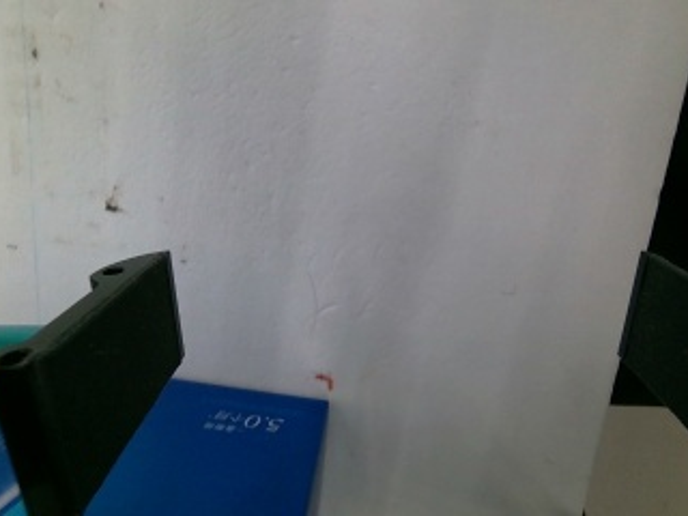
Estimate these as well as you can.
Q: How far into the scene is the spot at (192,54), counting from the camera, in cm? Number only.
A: 21.3
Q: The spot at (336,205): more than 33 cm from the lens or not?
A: No.
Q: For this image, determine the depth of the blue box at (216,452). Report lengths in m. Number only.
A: 0.192
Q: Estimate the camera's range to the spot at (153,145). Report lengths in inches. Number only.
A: 8.7
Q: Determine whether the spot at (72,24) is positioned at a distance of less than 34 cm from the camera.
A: Yes.
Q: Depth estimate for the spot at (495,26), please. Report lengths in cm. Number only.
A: 20.1
